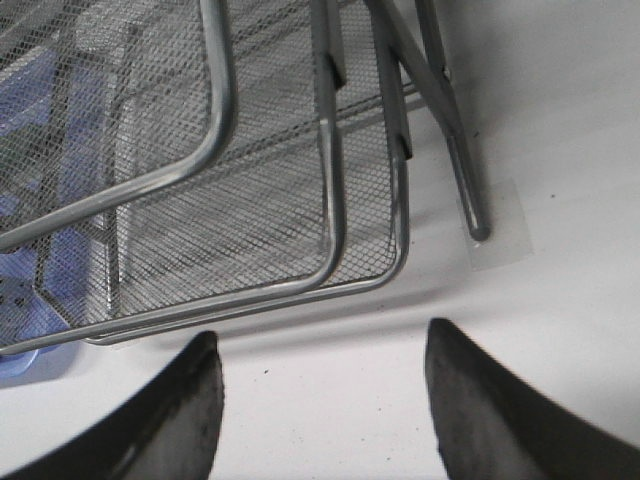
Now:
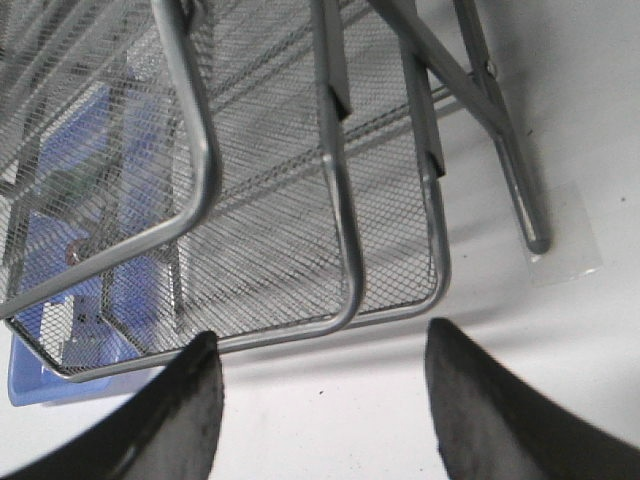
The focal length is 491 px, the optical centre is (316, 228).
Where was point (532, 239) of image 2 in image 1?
[475, 227]
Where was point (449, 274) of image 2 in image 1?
[406, 251]
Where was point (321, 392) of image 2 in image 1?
[266, 370]
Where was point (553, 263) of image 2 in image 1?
[491, 249]
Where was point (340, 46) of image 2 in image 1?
[337, 23]
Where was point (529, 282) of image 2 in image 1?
[470, 266]
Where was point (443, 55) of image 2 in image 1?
[415, 51]
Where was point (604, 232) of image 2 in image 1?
[536, 224]
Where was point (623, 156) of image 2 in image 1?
[555, 159]
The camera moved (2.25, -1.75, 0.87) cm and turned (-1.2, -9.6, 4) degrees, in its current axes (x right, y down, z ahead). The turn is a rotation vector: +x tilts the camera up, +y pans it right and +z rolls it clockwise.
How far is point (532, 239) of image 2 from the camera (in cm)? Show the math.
Match in image 1: (475, 227)
Lens distortion: small
Without the rotation = (475, 227) rotated by (1.2, 9.6, -4) degrees = (571, 201)
Parallax in x = 571 - 532 = 39 px
Pixels from centre = 571 - 316 = 255 px
Depth = (focal length * move right - pixels from centre * move ahead) / parallax = (491 * 2.25 - 255 * 0.87) / 39 = (1104.75 - 221.85) / 39 = 882.9 / 39 = 22.6 cm
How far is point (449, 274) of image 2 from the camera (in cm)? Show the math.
Match in image 1: (406, 251)
Lens distortion: small
Without the rotation = (406, 251) rotated by (1.2, 9.6, -4) degrees = (496, 232)
Parallax in x = 496 - 449 = 47 px
Pixels from centre = 496 - 316 = 180 px
Depth = (focal length * move right - pixels from centre * move ahead) / parallax = (491 * 2.25 - 180 * 0.87) / 47 = (1104.75 - 156.6) / 47 = 948.15 / 47 = 20.2 cm
